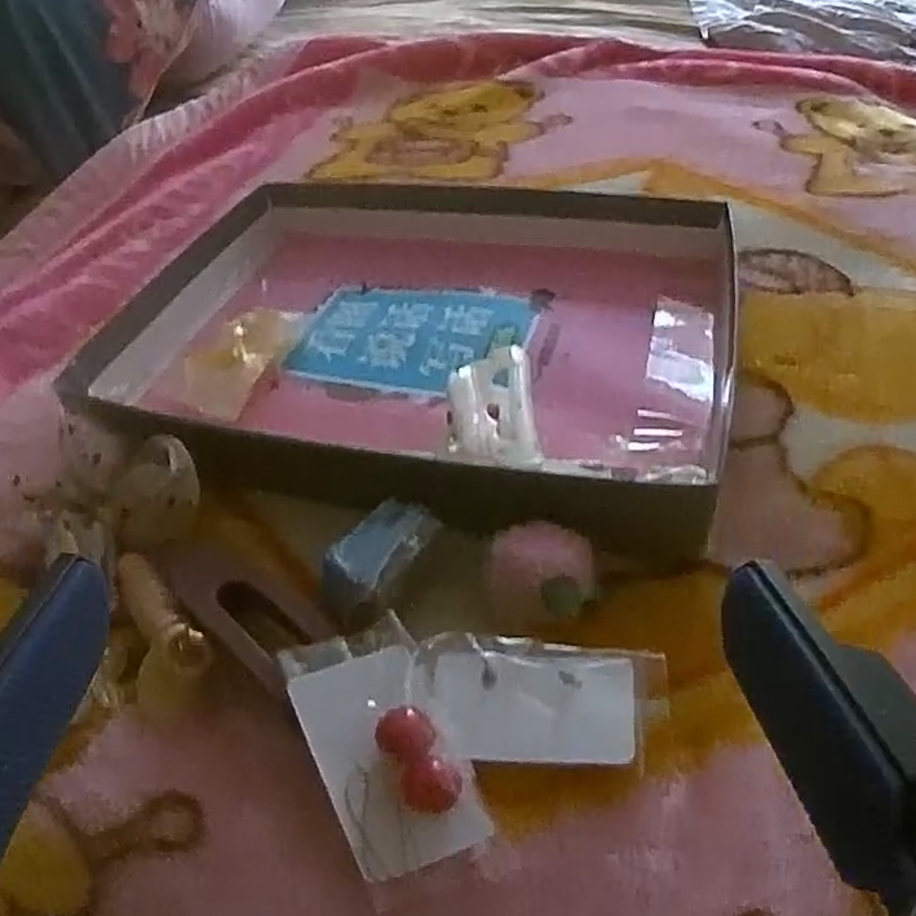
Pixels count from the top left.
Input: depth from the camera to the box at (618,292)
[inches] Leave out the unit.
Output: 16.8
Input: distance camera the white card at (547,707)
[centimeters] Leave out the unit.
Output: 22.5
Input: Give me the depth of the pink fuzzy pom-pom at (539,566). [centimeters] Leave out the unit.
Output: 25.5
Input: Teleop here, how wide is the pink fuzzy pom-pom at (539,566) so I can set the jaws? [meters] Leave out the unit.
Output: 0.037
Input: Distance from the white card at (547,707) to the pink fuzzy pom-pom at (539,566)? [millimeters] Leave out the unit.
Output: 49
